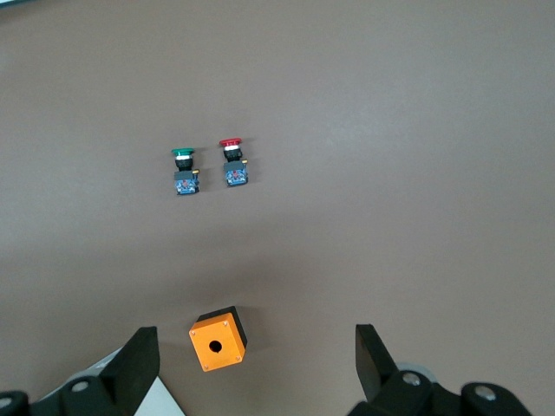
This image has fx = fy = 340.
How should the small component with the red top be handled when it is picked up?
It should be gripped gently by its sides, without pressing on its red top.
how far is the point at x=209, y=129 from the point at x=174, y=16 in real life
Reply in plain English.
In the real scene, the point at x=174, y=16 and the point at x=209, y=129 are separated by 19.7 cm, point to point.
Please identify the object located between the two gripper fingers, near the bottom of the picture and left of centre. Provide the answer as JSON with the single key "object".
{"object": "orange block with a black side and a round dark hole"}
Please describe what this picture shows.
The picture shows a plain greyish surface holding an orange block with a dark hole and two small components with blue bases, one topped in green and the other in red, with black gripper fingers visible at the lower edge.
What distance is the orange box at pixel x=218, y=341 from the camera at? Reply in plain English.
In camera coordinates, the orange box at pixel x=218, y=341 has a depth of 56.9 cm.
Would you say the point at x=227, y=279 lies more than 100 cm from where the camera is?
Nope
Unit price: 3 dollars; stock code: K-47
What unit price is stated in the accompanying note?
3 dollars
